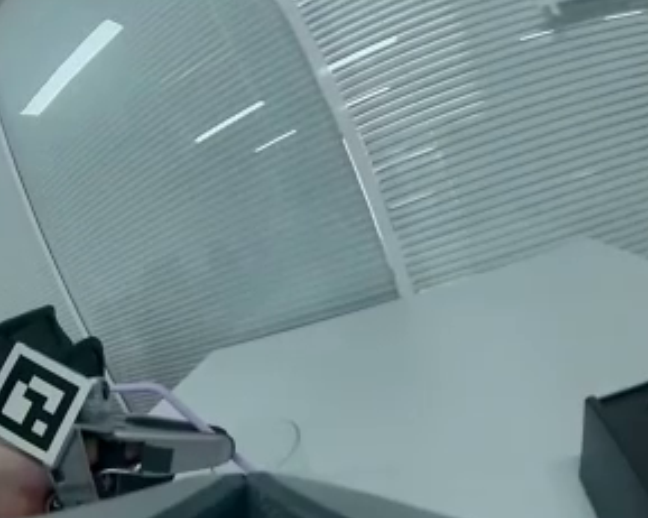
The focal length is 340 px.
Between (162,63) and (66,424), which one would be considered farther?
(162,63)

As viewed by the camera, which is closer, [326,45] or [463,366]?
[463,366]

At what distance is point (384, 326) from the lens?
68.2cm

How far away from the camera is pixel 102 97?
2.735 feet

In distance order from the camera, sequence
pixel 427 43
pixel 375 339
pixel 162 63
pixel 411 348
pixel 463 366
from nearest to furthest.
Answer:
pixel 463 366, pixel 411 348, pixel 375 339, pixel 427 43, pixel 162 63

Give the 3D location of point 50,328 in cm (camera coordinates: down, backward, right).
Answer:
(17.6, -71.7, -74.2)

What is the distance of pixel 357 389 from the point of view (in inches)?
19.08

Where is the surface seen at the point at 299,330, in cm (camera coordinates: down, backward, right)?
(18.0, -83.9, -5.9)

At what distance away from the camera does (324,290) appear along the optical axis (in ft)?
2.813

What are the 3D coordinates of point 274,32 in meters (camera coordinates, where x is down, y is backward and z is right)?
(-0.543, -0.743, -0.094)

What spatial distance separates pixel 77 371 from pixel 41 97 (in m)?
0.941

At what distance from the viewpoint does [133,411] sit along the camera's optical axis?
1.065 meters

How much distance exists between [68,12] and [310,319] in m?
1.241

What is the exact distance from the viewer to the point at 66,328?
103.6 cm

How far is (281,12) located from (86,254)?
932 millimetres

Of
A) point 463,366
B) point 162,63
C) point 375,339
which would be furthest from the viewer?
point 162,63

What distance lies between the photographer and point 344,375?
53.8 cm

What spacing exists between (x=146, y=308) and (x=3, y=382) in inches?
34.84

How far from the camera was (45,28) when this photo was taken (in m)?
0.804

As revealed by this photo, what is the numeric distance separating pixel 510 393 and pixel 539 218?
53.2 centimetres

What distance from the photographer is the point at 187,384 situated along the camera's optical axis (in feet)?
2.364

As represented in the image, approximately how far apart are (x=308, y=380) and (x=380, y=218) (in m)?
0.405

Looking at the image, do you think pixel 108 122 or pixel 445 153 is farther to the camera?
pixel 108 122
